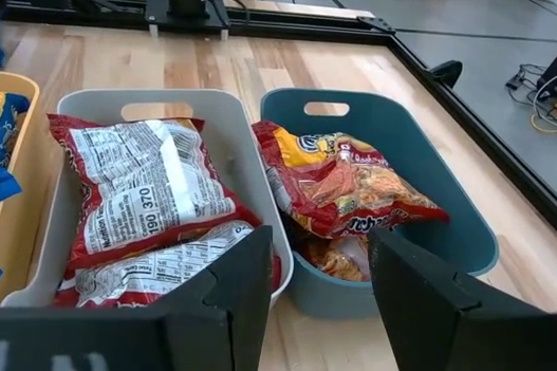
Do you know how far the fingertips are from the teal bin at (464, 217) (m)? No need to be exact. My estimate: 0.20 m.
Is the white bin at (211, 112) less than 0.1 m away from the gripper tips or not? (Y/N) N
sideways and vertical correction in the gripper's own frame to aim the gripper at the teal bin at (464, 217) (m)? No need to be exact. You'd move 0.12 m to the right and 0.06 m down.
